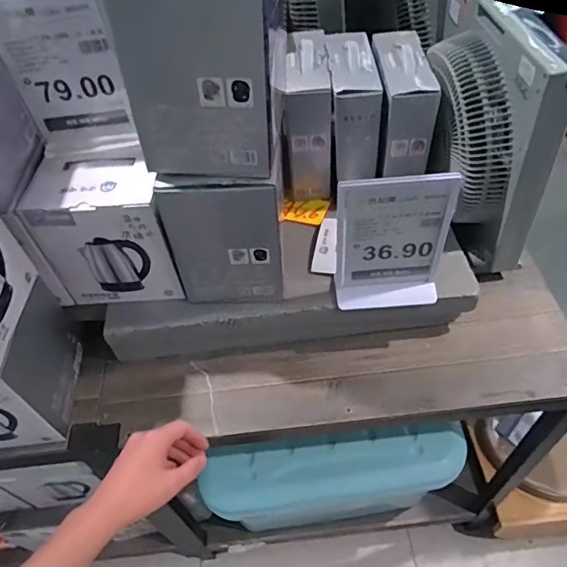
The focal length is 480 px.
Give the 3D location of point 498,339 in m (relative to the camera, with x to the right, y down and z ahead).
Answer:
(0.349, 0.090, 0.784)

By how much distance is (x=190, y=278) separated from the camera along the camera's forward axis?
2.438 feet

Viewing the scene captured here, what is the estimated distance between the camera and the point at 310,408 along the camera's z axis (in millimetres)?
762

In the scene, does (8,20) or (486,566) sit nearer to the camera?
(8,20)

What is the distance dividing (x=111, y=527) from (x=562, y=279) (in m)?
2.04

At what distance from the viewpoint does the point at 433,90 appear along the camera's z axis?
2.358 ft

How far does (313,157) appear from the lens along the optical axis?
0.84m

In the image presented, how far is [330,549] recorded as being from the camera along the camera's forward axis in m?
1.34

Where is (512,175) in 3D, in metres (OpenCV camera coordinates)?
(0.343, -0.162, 0.723)

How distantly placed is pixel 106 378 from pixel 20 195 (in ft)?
1.06

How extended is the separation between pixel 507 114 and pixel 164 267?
0.55 meters

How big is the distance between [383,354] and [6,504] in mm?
840

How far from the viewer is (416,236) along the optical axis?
686 millimetres

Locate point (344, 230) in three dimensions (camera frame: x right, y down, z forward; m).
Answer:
(0.084, -0.073, 0.668)

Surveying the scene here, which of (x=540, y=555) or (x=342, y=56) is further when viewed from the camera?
(x=540, y=555)

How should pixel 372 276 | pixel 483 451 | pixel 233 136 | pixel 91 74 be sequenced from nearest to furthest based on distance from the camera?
pixel 233 136 < pixel 91 74 < pixel 372 276 < pixel 483 451

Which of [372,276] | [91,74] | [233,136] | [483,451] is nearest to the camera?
[233,136]

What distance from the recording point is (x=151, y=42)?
0.48 meters

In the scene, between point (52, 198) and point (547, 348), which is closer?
point (52, 198)

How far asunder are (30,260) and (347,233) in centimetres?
46.1

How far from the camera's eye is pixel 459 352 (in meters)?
0.78

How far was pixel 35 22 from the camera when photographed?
1.933 feet

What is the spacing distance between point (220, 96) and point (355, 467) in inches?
31.90
